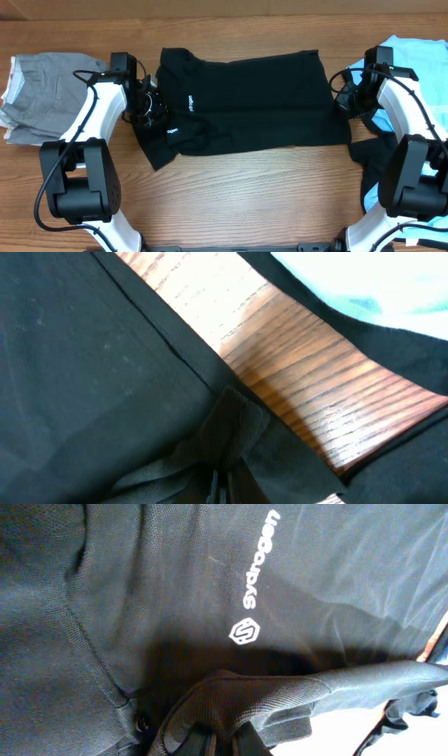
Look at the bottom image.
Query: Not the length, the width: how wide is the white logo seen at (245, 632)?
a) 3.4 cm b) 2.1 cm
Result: b)
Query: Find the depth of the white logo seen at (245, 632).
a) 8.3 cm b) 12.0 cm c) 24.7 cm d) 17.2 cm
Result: d)
